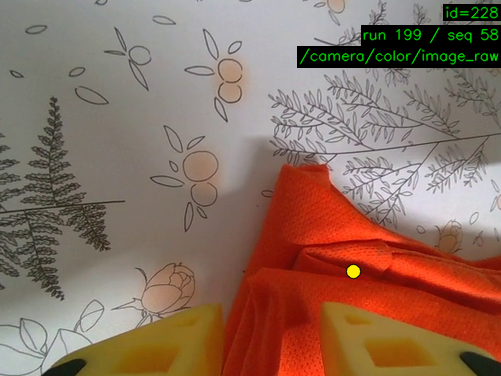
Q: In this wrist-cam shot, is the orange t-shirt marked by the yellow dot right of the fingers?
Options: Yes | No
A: Yes
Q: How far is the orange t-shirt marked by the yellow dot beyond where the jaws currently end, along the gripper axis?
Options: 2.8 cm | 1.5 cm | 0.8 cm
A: 2.8 cm
